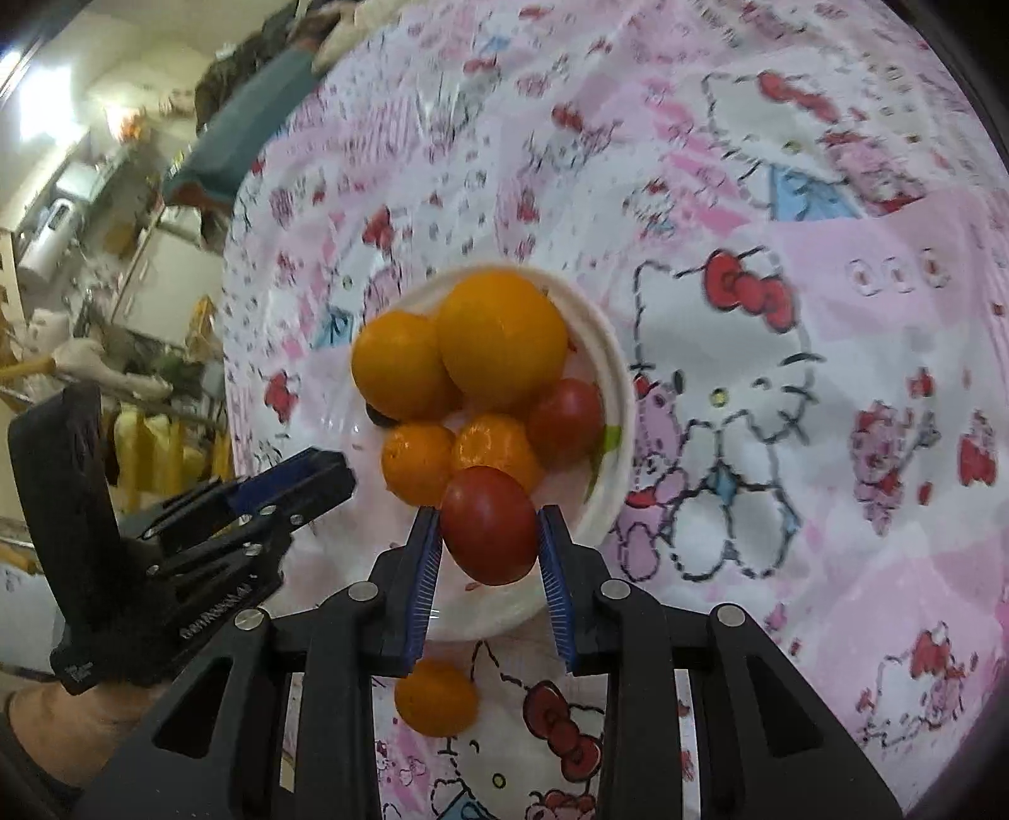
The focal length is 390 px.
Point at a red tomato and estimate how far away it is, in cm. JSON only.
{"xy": [489, 533], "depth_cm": 10.9}
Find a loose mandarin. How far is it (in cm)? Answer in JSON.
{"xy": [436, 697], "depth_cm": 14.7}
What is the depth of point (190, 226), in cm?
169.8
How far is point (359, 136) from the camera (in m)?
0.336
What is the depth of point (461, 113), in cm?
27.1
